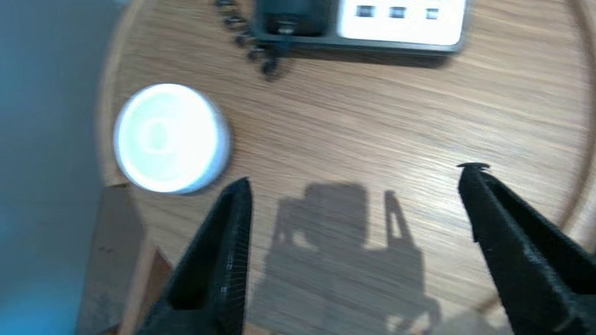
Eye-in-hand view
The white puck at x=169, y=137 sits 27 cm from the camera.
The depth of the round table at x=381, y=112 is 30 cm.
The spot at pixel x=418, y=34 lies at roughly 27 cm from the camera.
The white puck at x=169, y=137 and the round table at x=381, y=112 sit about 17 cm from each other.
